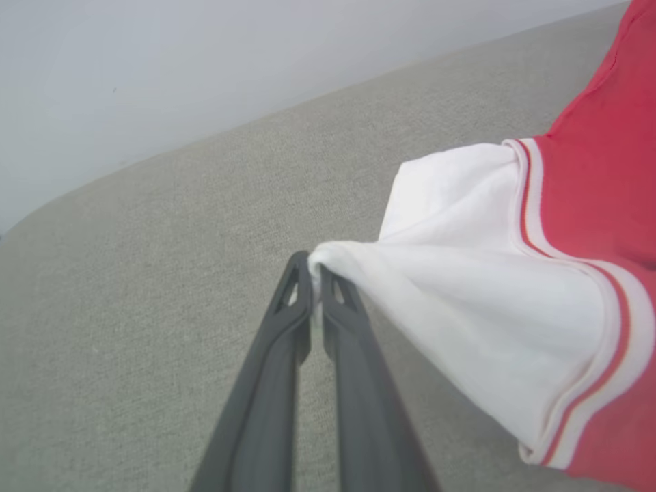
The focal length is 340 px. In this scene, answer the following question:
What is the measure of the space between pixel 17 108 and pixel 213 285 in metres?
0.50

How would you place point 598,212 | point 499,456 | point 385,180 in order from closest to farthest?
point 499,456, point 598,212, point 385,180

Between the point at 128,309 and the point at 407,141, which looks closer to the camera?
the point at 128,309

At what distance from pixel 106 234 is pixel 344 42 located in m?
0.45

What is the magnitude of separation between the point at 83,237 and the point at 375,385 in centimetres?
36.0

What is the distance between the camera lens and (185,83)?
0.51m

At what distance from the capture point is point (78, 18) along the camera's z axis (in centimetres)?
42.3

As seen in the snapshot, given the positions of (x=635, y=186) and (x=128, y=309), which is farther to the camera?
(x=128, y=309)

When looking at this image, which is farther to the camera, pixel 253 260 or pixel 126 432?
pixel 253 260

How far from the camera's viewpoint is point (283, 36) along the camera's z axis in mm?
498

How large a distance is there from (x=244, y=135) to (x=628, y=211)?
349mm

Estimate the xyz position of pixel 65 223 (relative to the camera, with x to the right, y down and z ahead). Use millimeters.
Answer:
(-280, -24, 356)

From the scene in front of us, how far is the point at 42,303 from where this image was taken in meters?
0.28

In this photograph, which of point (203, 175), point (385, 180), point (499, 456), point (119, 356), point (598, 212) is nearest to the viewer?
point (499, 456)

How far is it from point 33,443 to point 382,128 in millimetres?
347

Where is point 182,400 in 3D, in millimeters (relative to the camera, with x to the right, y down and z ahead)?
(-83, 89, 196)

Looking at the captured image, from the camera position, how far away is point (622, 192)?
0.651 feet

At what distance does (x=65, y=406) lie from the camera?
0.21 meters

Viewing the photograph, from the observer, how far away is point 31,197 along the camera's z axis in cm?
58.0

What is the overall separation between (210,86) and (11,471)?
51.0 centimetres

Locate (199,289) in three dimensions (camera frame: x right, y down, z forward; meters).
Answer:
(-0.091, 0.031, 0.241)

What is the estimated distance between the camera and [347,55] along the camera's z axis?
53.9 centimetres

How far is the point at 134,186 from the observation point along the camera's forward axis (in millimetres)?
369
